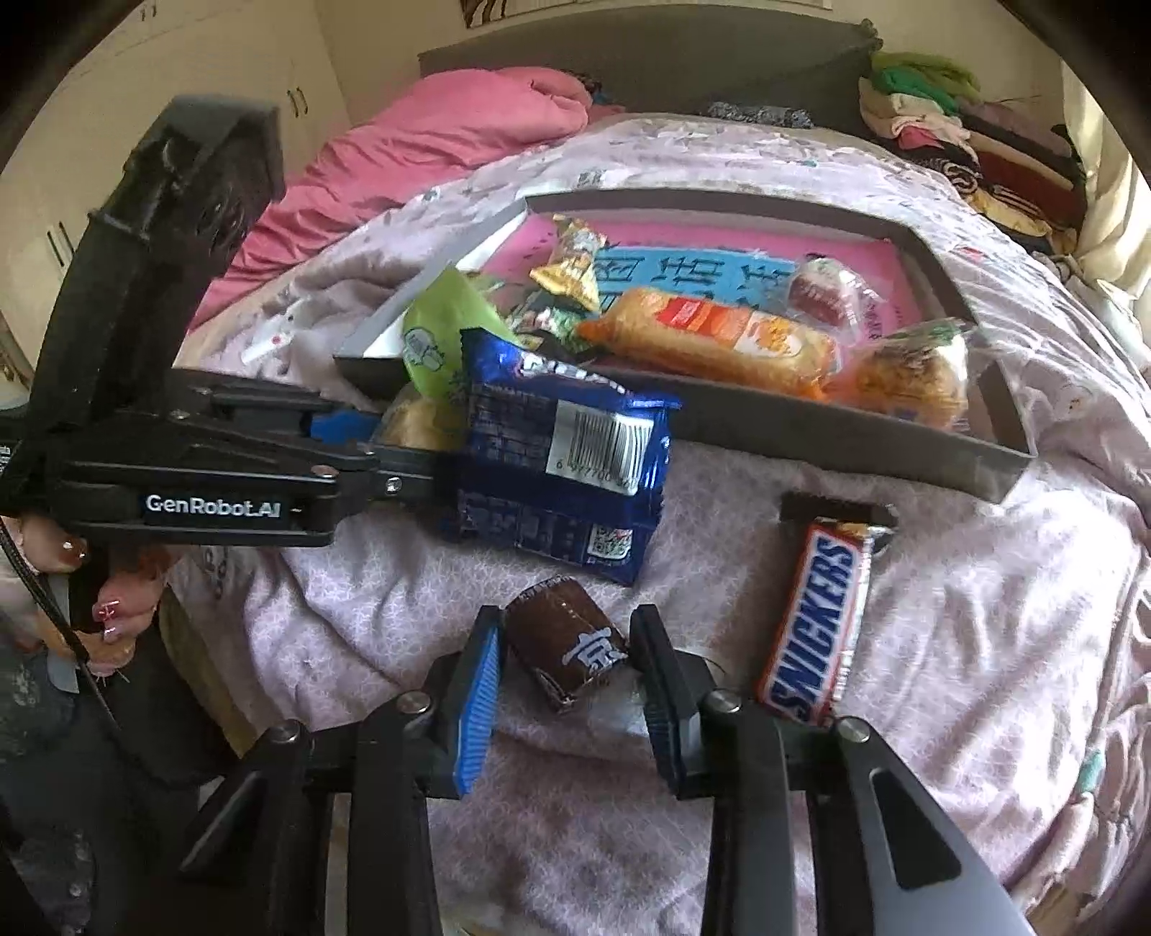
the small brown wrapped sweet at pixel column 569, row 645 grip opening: 2.4 centimeters
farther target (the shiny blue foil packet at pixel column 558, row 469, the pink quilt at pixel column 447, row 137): The pink quilt
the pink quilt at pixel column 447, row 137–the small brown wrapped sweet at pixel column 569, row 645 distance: 83.2 centimeters
